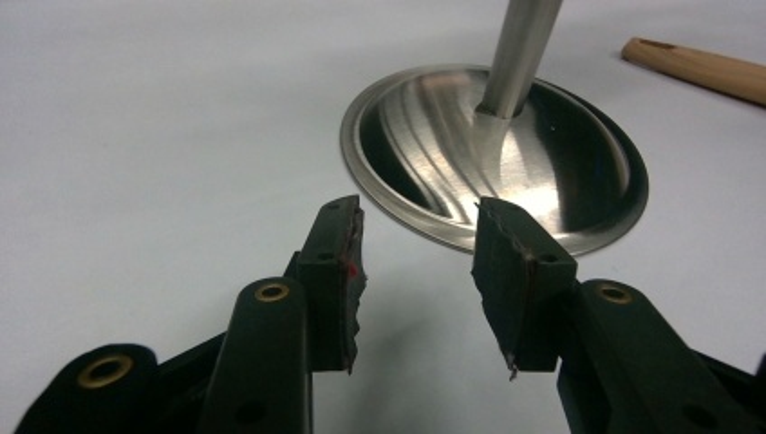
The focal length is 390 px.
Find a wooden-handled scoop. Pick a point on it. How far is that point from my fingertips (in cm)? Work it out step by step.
Where the fingertips would meet: at (418, 224), depth: about 11.2 cm
Wooden-handled scoop: at (719, 73), depth: about 23.8 cm
Forward = object depth - fingertip depth = 23.8 - 11.2 = 12.6 cm
Right of the fingertips: about 19.6 cm
Down from the fingertips: about -9.0 cm
Distance = sqrt(forward^2 + right^2 + down^2) = sqrt(12.6^2 + 19.6^2 + (-9.0)^2) = 25.0 cm
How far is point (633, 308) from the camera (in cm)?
6.4
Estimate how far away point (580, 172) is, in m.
0.178
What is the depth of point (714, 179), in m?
0.187
